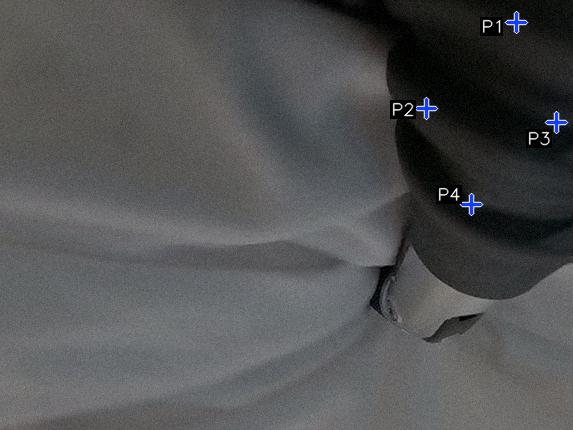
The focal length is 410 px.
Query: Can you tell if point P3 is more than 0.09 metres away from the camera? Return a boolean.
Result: False
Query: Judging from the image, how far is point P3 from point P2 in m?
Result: 0.022 metres.
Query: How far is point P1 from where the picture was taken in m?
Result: 0.059 metres.
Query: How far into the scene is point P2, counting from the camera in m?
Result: 0.079 metres.
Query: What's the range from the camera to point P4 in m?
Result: 0.091 metres.
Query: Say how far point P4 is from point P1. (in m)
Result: 0.041 metres.
